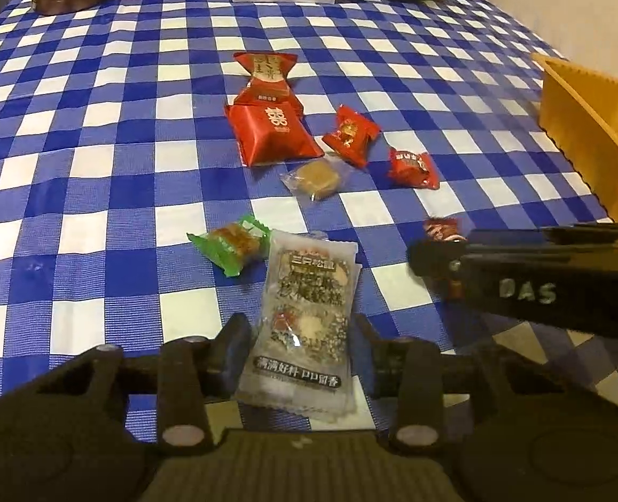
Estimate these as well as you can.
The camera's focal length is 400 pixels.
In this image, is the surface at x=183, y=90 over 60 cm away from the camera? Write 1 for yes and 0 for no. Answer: 0
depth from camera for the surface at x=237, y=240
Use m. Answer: That's 0.183 m.
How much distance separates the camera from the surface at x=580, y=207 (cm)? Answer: Close to 27.8 cm.
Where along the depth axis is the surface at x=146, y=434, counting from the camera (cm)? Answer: I'd estimate 13.7 cm.
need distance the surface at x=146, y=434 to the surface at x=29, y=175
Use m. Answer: I'd say 0.177 m.
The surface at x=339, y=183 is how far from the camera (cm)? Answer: Its depth is about 24.5 cm.
